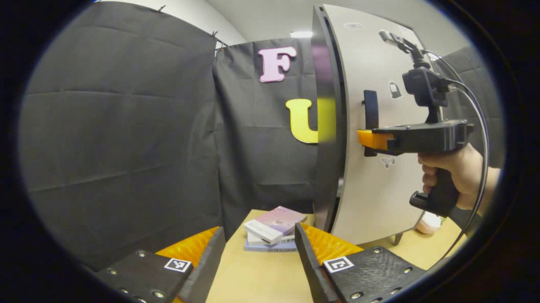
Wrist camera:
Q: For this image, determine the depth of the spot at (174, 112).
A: Approximately 0.792 metres.
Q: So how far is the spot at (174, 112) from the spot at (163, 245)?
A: Close to 0.958 metres.
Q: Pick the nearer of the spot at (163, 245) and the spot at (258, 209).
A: The spot at (163, 245), it seems.
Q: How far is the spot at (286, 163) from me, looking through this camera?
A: About 1.020 metres from the camera.
